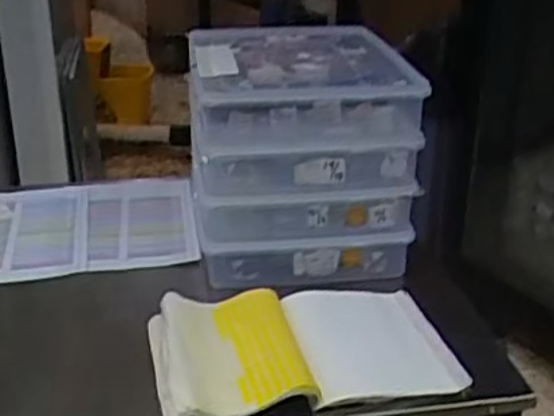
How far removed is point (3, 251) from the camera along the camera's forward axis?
1.118 metres

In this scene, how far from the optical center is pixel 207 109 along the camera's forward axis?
0.979 metres

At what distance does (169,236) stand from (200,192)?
228 millimetres

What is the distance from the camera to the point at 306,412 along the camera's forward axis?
0.806m

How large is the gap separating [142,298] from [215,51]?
38.9 centimetres

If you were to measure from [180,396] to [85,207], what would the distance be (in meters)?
0.586

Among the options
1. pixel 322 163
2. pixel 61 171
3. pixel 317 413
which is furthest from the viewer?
pixel 61 171

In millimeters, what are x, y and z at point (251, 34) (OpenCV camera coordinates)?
(-41, -277, 1257)

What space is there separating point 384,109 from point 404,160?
0.240 ft

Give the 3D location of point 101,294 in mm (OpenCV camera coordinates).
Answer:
(-239, 118, 1075)

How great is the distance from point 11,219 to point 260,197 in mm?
456

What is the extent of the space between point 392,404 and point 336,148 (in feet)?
1.092

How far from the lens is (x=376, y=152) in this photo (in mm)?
1011

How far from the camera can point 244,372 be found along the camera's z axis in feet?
2.828

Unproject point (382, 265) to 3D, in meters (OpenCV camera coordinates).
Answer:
(0.145, 0.078, 1.076)

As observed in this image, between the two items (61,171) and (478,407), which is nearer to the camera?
(478,407)

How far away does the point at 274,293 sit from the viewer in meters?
1.014

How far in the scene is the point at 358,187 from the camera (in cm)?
101.9

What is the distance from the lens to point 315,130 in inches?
39.02

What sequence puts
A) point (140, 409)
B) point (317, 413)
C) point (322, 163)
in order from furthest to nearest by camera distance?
point (322, 163)
point (140, 409)
point (317, 413)

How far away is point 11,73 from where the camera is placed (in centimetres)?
180.4

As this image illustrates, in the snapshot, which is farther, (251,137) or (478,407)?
(251,137)

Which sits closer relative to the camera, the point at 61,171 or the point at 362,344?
the point at 362,344
